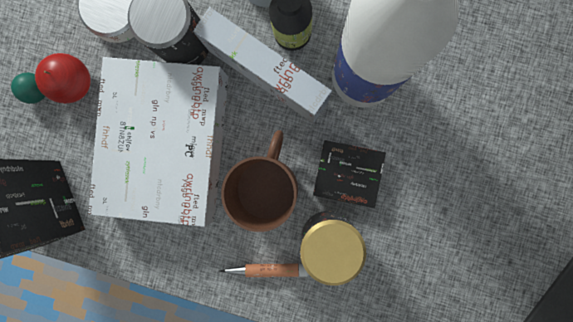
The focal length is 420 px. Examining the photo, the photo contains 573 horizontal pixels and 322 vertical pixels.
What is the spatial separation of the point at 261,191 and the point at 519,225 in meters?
0.351

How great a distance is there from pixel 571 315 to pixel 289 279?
0.373m

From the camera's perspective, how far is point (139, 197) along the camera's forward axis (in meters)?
0.529

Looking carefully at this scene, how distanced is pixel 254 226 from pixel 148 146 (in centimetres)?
17.0

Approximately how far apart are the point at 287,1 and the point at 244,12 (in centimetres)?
13.5

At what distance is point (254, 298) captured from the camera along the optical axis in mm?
578

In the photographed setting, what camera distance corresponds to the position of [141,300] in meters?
1.200

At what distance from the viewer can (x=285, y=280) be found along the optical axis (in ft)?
1.892

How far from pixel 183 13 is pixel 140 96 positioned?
0.400 feet

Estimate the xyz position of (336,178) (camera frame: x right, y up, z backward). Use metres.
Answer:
(0.066, -0.024, -0.549)

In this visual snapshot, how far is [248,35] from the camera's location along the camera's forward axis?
0.494m

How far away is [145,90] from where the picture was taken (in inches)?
20.89

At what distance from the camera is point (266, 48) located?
0.493 metres

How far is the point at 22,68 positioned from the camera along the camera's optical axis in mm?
599

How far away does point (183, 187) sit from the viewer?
52.6 centimetres

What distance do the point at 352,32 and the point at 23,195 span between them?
419 mm

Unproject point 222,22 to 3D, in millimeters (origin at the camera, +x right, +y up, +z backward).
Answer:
(-76, 163, -495)

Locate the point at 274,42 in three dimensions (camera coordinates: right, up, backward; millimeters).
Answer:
(-17, 164, -583)
